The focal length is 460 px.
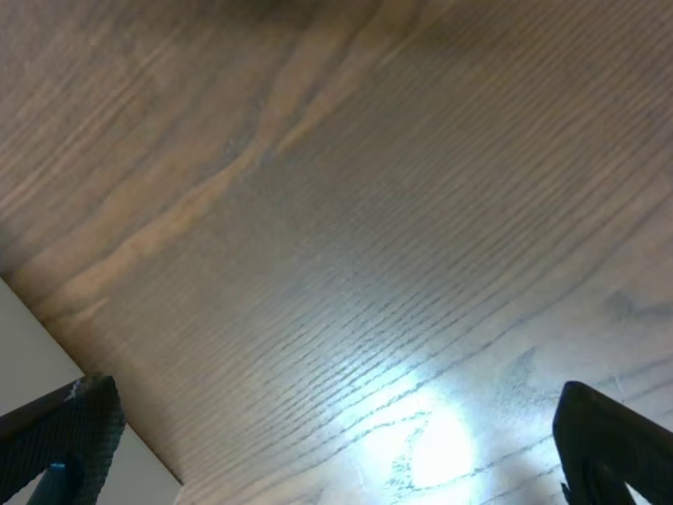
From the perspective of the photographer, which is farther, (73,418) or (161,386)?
(161,386)

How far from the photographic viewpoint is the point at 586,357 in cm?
26.7

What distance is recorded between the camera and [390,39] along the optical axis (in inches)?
9.55

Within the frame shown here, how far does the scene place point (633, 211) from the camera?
25.0cm

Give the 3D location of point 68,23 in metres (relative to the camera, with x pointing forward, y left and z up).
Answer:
(0.253, 0.152, 0.130)

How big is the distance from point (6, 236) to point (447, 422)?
0.299 meters

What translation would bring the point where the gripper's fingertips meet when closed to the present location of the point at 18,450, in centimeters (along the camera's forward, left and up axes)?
(-2.8, 4.6, 0.5)

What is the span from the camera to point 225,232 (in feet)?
0.883

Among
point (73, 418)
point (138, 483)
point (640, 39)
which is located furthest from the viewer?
point (138, 483)

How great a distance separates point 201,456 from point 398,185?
217 millimetres

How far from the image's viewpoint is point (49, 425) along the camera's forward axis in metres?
0.073

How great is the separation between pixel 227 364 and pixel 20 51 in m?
0.221

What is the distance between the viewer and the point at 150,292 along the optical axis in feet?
0.919

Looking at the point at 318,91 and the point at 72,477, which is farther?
the point at 318,91

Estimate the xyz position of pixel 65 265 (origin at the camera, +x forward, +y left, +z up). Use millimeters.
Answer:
(281, 170, -8)

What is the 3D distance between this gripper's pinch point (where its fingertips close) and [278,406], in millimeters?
206

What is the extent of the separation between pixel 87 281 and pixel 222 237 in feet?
0.304

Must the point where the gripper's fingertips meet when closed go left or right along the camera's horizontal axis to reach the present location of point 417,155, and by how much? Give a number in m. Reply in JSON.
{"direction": "right", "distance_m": 0.046}

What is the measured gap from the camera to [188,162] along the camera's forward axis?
0.263m

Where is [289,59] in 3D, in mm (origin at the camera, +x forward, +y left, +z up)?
(248, 26, 106)

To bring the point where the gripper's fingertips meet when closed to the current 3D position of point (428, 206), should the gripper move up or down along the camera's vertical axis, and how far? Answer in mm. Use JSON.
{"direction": "up", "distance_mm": 60}

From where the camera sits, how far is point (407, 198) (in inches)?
10.15

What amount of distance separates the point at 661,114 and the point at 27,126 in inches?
14.04

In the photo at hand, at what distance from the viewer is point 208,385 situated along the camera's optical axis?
28.9cm

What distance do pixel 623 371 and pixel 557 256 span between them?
0.266 ft

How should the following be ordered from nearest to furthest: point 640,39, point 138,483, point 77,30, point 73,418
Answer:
1. point 73,418
2. point 640,39
3. point 77,30
4. point 138,483
